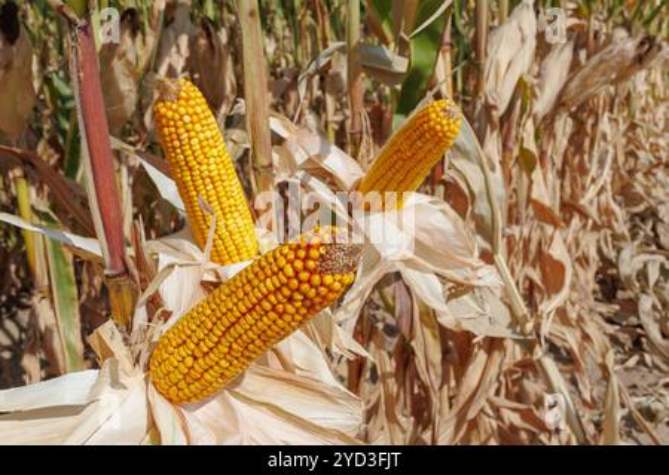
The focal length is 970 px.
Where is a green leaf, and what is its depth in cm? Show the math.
Position in the image: (66, 302)
Endpoints: (52, 220), (76, 370)
Span in the image = √((76 - 52)² + (370 - 220)²) = 152 px
Real span ≈ 16.0 cm
Distance = focal length × real span / span in the image = 970 × 16.0 / 152 = 102.1 cm
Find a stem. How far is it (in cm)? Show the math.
Position in the image: (100, 171)
Endpoints: (79, 23), (124, 325)
Span in the image = √((124 - 79)² + (325 - 23)²) = 305 px
Real span ≈ 22.9 cm
Distance = focal length × real span / span in the image = 970 × 22.9 / 305 = 72.8 cm
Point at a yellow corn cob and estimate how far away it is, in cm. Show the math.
Position in the image: (250, 315)
Endpoints: (156, 386), (347, 244)
Span in the image = √((347 - 156)² + (386 - 244)²) = 238 px
Real span ≈ 17.9 cm
Distance = focal length × real span / span in the image = 970 × 17.9 / 238 = 73.0 cm
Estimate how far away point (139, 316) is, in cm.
77.6
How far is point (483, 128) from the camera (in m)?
1.281
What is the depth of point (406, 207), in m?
1.027
